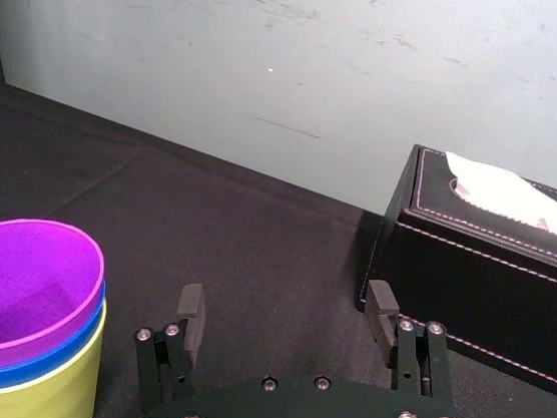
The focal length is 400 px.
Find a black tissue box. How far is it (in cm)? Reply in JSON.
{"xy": [473, 270], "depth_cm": 25.0}
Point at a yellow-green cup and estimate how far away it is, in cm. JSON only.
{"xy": [52, 403], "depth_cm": 14.9}
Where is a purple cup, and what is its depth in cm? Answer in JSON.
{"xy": [19, 283], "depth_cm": 17.7}
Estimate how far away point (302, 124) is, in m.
0.69
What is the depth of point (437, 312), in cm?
27.6
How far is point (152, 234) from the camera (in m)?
0.33
